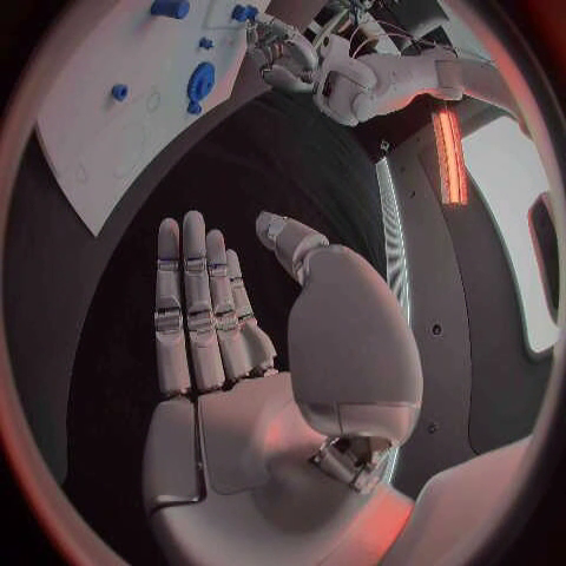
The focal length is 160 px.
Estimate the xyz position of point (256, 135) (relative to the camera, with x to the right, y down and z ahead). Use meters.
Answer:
(-0.072, -0.386, 0.432)

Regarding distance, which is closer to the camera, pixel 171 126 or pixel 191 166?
pixel 171 126

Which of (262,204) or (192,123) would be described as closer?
(192,123)

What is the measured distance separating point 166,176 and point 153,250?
0.136 meters

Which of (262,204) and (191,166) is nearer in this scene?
(191,166)

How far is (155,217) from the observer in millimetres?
238

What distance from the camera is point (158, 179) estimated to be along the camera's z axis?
23.9 cm

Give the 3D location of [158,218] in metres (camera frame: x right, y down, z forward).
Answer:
(-0.229, -0.097, 0.242)

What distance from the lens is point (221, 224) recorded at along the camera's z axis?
1.071 ft

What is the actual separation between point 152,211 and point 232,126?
12.70 inches

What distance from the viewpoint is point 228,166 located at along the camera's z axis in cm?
35.5

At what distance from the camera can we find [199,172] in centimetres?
30.7

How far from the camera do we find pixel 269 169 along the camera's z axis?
1.443 ft

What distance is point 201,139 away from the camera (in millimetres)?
313

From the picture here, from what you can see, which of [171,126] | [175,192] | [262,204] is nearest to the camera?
[171,126]

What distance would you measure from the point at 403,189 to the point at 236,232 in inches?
112.12

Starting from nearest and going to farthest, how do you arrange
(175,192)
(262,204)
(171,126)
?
(171,126), (175,192), (262,204)

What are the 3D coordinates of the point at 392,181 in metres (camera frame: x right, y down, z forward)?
(1.980, -1.406, 2.121)

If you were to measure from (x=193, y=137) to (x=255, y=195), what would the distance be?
0.197 metres

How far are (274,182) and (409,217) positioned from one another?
2.351 metres

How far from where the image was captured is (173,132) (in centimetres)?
19.7

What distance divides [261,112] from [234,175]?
0.315m

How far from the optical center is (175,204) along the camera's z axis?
0.872 ft
